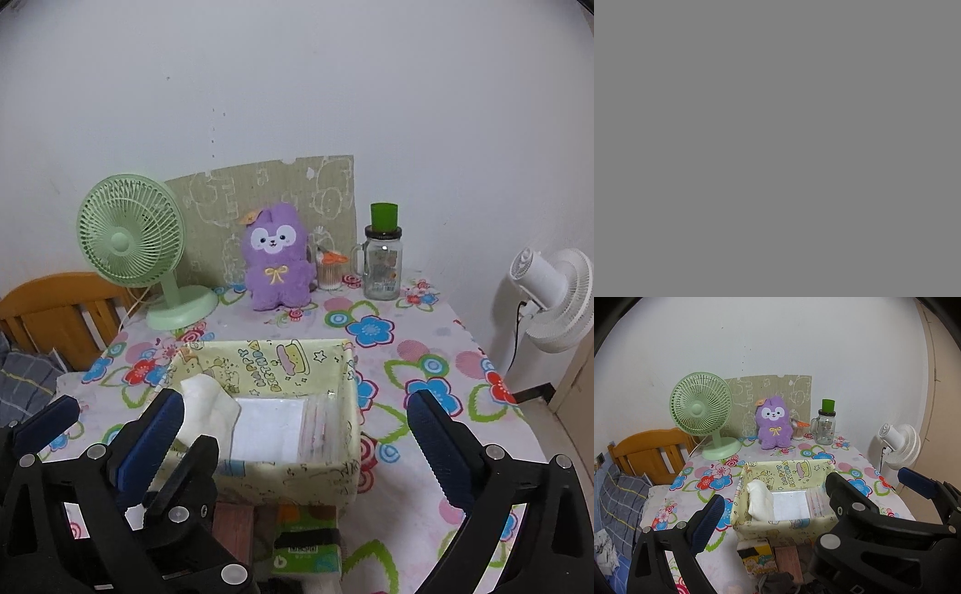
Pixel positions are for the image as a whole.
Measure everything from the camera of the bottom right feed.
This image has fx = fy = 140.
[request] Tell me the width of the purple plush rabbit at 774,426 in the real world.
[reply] Approx. 13.7 cm.
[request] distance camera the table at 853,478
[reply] Approx. 39.1 cm.
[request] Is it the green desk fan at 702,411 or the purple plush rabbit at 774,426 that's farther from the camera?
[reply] The purple plush rabbit.
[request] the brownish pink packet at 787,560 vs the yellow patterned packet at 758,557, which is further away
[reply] The brownish pink packet.
